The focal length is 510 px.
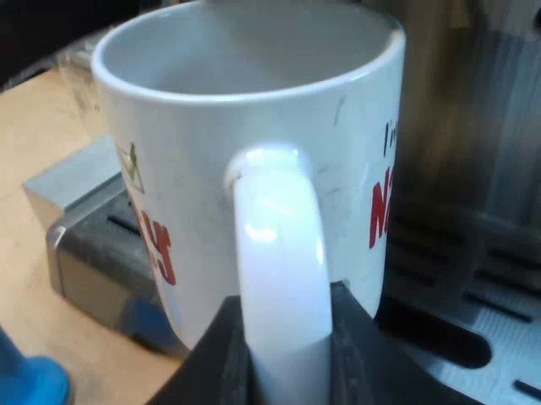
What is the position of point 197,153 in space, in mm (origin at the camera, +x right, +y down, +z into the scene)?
(-17, -12, 107)

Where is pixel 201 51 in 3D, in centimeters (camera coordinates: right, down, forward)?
(-2.3, -4.9, 15.8)

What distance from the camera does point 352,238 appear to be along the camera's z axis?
0.451ft

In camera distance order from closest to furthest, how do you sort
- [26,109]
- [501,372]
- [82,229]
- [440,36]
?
[501,372] < [440,36] < [82,229] < [26,109]

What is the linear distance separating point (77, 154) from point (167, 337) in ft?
0.570

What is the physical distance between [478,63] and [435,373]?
127mm

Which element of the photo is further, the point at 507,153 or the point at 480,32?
the point at 507,153

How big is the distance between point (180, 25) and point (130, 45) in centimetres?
1.8

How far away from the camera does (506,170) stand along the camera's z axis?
23.6 cm

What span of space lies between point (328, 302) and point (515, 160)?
17.8 centimetres

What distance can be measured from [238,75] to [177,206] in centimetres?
6.3

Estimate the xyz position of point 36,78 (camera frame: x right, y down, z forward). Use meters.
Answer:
(-0.283, -0.156, 0.611)

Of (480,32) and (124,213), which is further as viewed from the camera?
(124,213)

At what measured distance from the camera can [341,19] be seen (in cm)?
15.0

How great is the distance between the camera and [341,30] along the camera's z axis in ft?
0.496

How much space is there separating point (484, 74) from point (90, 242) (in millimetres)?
211

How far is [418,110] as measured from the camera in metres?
0.245

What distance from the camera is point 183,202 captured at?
0.117 m

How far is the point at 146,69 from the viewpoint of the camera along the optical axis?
14.6 centimetres

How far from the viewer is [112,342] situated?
0.298 meters

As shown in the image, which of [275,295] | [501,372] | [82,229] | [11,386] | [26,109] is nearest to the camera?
[275,295]

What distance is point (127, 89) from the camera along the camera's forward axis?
10.7 centimetres

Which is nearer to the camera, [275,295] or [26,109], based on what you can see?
[275,295]
